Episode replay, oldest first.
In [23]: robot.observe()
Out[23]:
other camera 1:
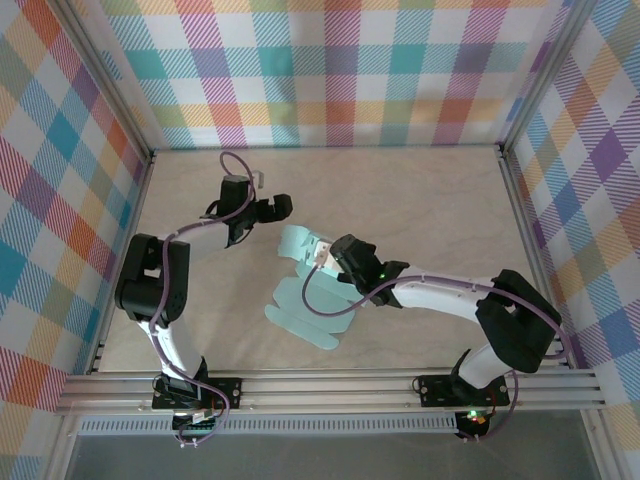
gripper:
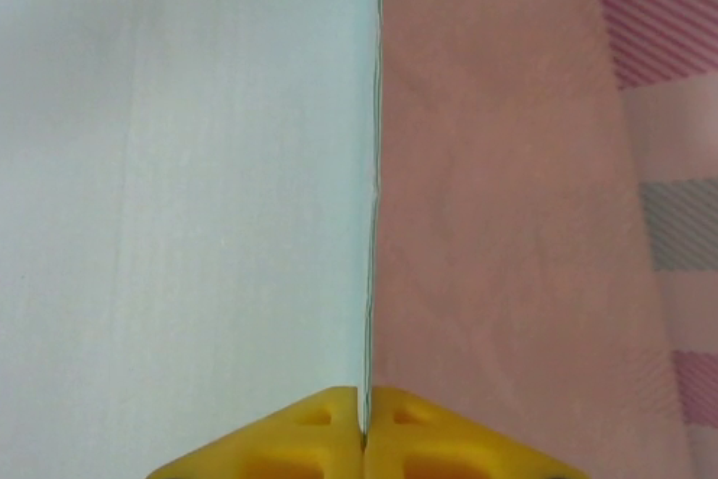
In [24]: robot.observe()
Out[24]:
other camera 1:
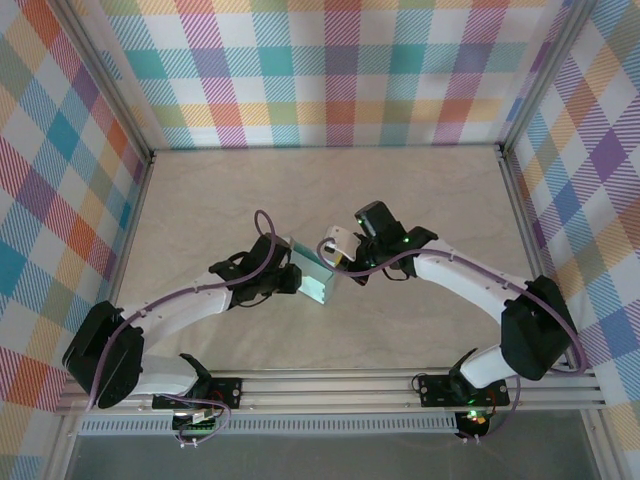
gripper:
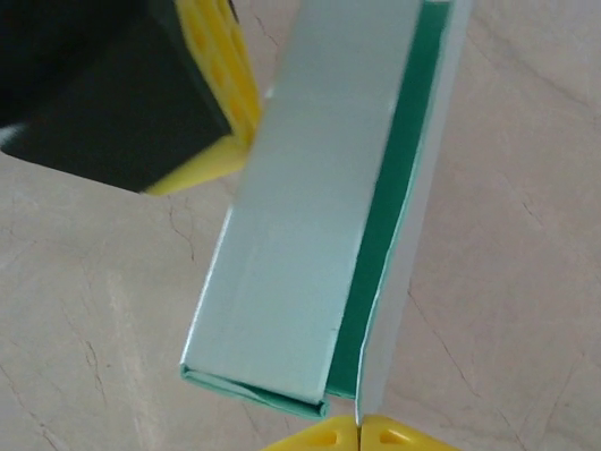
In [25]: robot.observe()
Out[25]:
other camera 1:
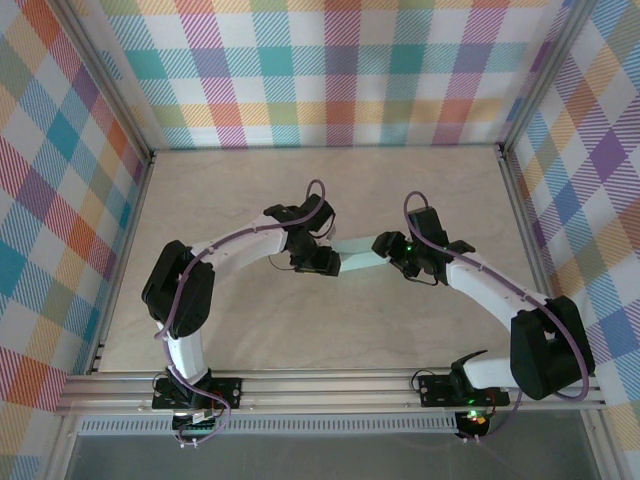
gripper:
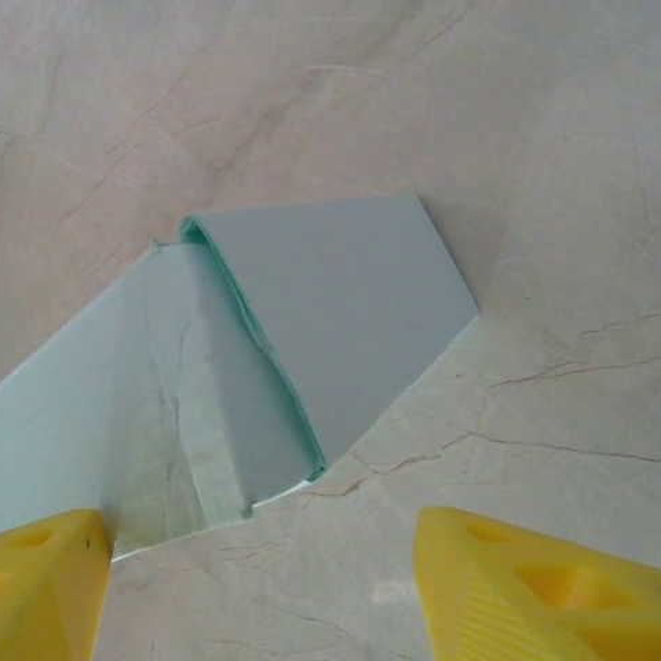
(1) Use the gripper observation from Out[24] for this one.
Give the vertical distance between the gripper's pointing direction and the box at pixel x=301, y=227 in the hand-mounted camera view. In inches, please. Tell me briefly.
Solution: A correction of 1.1 in up.
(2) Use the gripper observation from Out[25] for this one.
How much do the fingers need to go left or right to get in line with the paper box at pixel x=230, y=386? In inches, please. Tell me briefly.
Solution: 0.2 in to the left.
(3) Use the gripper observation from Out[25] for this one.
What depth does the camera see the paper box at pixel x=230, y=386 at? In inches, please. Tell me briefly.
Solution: 3.2 in.
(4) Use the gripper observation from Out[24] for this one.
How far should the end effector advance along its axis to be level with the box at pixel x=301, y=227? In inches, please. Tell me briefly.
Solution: Roughly 2.0 in.
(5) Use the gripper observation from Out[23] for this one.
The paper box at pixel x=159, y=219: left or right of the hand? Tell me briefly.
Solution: Confirmed: left.
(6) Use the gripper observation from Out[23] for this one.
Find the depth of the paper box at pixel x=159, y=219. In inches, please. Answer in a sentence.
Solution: It's 7.2 in away.
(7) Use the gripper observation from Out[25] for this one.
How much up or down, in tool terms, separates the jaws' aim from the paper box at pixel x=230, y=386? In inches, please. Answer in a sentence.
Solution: I'd say 1.2 in up.
